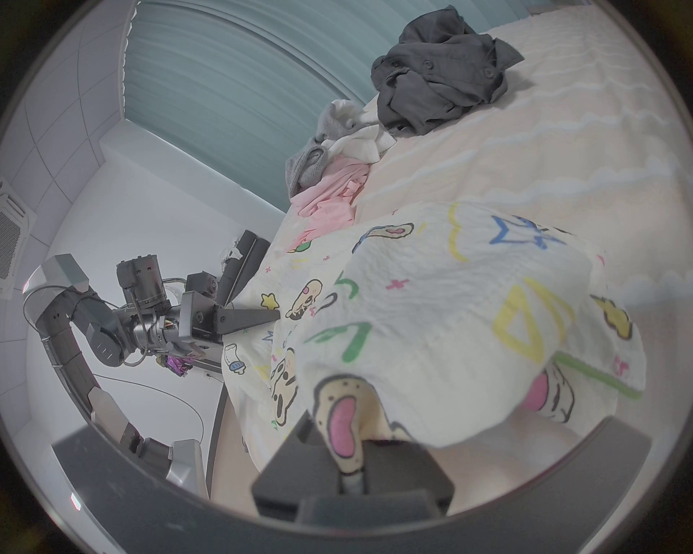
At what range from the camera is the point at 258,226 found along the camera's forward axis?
208.1 centimetres

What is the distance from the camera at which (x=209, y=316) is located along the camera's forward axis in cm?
17.4

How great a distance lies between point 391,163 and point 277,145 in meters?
1.688

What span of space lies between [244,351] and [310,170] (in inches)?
11.43

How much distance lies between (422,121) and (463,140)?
0.084 metres

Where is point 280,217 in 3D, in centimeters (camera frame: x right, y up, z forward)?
(-84.0, 76.3, 226.9)

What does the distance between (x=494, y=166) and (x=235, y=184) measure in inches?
99.22

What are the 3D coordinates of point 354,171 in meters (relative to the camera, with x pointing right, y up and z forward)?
(0.016, 0.188, 0.307)

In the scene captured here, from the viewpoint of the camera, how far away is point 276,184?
186.9cm

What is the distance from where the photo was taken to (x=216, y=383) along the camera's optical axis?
172.5cm

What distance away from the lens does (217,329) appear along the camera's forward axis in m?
0.172

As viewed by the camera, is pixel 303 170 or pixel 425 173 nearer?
pixel 425 173

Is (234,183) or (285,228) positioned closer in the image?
(285,228)

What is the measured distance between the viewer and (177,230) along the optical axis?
5.033ft

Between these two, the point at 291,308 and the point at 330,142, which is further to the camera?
the point at 330,142

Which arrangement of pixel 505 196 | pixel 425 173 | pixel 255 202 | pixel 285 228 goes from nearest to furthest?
pixel 505 196, pixel 425 173, pixel 285 228, pixel 255 202

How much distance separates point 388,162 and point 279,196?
6.876 feet

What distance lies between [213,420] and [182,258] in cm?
185.0

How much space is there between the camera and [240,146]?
1.450 meters

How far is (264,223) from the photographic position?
2129mm

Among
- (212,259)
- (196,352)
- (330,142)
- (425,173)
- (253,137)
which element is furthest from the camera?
(212,259)

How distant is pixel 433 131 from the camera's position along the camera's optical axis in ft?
0.727

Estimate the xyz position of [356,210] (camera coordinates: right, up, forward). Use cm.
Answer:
(1.5, 10.3, 27.8)
